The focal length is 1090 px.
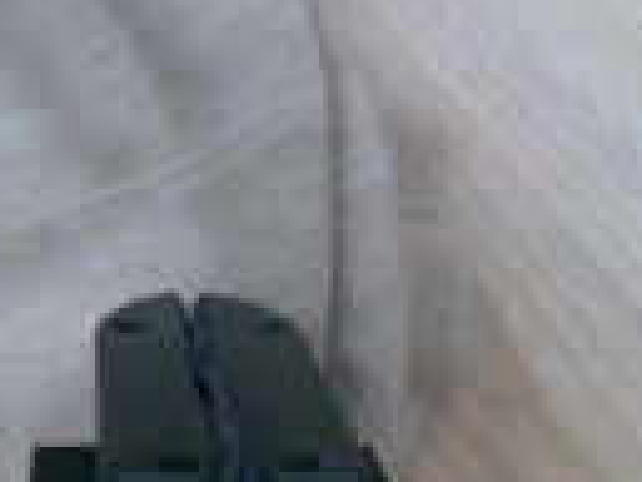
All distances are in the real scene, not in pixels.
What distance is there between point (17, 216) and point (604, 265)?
2.76 inches

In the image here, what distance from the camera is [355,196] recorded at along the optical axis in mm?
134

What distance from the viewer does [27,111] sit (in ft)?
0.451

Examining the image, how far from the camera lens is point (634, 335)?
0.133m

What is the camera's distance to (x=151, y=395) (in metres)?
0.074

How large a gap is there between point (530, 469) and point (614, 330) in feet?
0.062

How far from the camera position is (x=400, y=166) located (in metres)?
0.138

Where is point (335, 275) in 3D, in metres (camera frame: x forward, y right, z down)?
(0.128, 0.001, 0.004)

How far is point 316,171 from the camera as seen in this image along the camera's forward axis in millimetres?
131

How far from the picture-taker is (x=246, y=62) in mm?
134

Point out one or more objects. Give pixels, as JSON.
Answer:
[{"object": "cloth", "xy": [42, 161]}]

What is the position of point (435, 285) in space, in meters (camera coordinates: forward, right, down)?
(0.135, 0.013, 0.006)

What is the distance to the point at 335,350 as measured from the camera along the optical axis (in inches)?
4.92

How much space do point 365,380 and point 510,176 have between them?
31 mm
